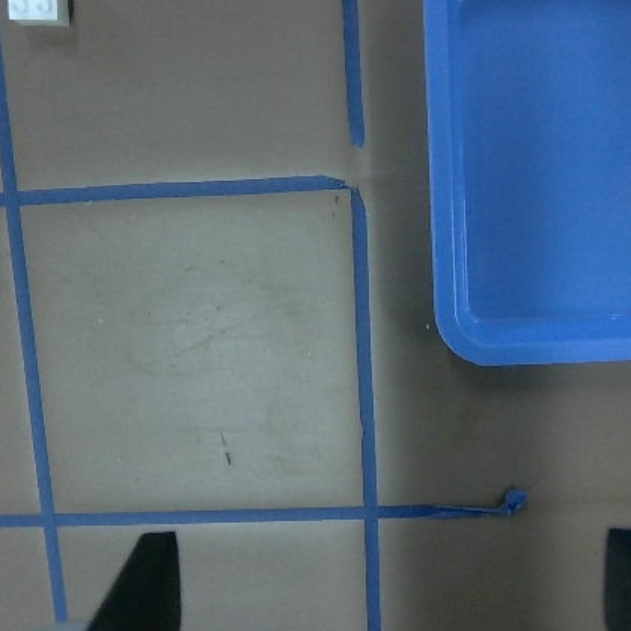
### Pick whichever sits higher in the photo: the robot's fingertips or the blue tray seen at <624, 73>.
The blue tray seen at <624, 73> is higher in the photo.

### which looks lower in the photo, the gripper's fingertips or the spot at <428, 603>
In the photo, the spot at <428, 603> appears lower than the gripper's fingertips.

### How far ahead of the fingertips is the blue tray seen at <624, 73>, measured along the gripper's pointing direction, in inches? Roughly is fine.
12in from the fingertips.

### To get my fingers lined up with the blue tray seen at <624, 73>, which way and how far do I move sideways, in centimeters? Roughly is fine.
It's 17cm to the right.

